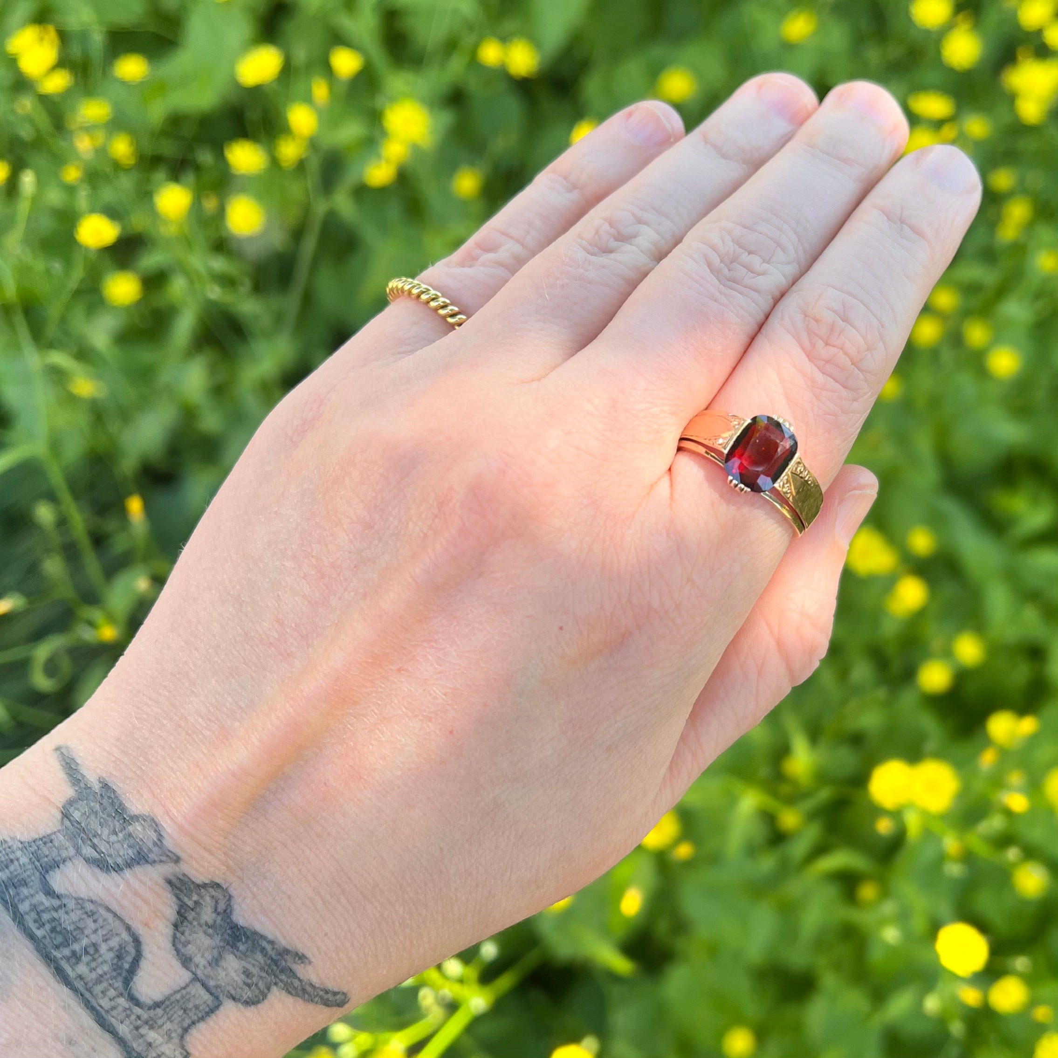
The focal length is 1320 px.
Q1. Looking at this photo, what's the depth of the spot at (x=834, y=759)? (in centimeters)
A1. The depth is 24.9cm.

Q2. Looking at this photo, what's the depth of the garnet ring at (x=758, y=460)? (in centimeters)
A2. The depth is 16.7cm.

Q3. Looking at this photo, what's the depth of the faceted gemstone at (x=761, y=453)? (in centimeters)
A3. The depth is 16.7cm.

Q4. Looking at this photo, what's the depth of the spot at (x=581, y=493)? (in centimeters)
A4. The depth is 16.7cm.

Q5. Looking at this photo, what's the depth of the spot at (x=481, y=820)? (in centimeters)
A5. The depth is 16.5cm.

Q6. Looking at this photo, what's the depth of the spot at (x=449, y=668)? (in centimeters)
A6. The depth is 16.6cm.

